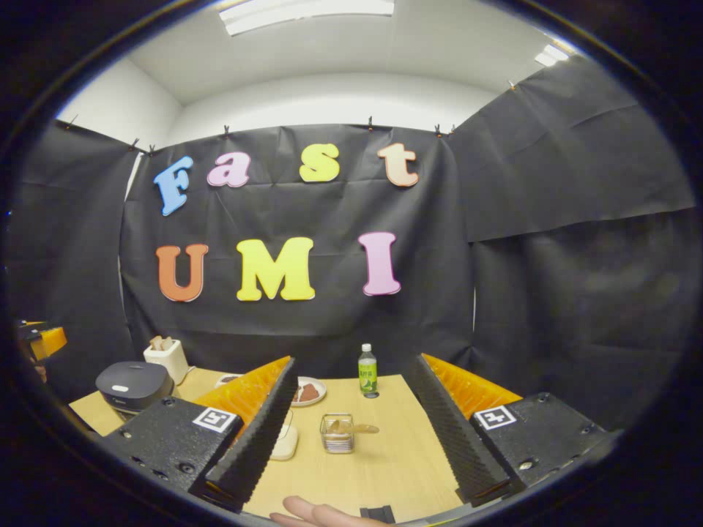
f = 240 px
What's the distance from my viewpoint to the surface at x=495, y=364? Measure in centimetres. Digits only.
80.8
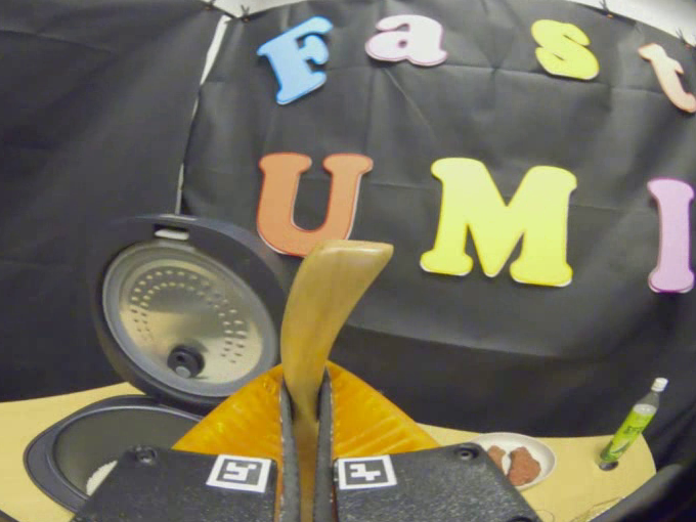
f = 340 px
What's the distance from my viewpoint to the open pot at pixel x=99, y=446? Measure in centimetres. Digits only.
20.0
